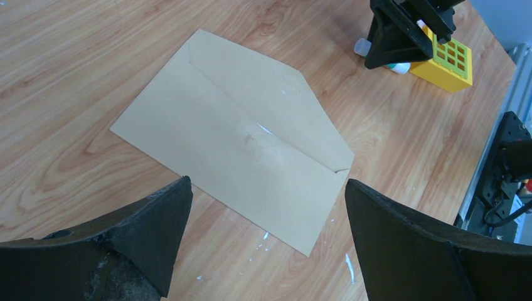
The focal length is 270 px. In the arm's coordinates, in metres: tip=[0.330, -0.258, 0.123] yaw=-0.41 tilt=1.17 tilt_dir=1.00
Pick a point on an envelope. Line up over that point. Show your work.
Envelope: at (226, 118)
Where the gripper would land: (224, 199)
Offset right in the picture ~ -0.004 m
Offset up in the picture ~ 0.076 m
Picture right, in the arm's axes = (cos(yaw), sin(yaw)) = (cos(-0.41), sin(-0.41)) = (0.917, -0.399)
Picture up, in the arm's axes = (-sin(yaw), cos(yaw)) = (0.399, 0.917)
Move = offset right * picture right + offset up * picture up = -0.004 * (0.917, -0.399) + 0.076 * (0.399, 0.917) = (0.027, 0.071) m
Goal = tip + move = (0.330, -0.258) + (0.027, 0.071) = (0.357, -0.187) m
Distance to move = sqrt(0.027**2 + 0.071**2) = 0.076 m
Lined up before moving (within 0.02 m)? 0.076 >= 0.02, so no
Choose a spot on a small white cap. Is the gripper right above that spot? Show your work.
Small white cap: at (362, 45)
Where the gripper would land: (224, 199)
Offset right in the picture ~ 0.164 m
Offset up in the picture ~ 0.199 m
Picture right, in the arm's axes = (cos(yaw), sin(yaw)) = (cos(-0.41), sin(-0.41)) = (0.917, -0.399)
Picture up, in the arm's axes = (-sin(yaw), cos(yaw)) = (0.399, 0.917)
Move = offset right * picture right + offset up * picture up = 0.164 * (0.917, -0.399) + 0.199 * (0.399, 0.917) = (0.230, 0.117) m
Goal = tip + move = (0.330, -0.258) + (0.230, 0.117) = (0.560, -0.141) m
Distance to move = sqrt(0.230**2 + 0.117**2) = 0.258 m
Lined up (within 0.02 m)? 0.258 >= 0.02, so no
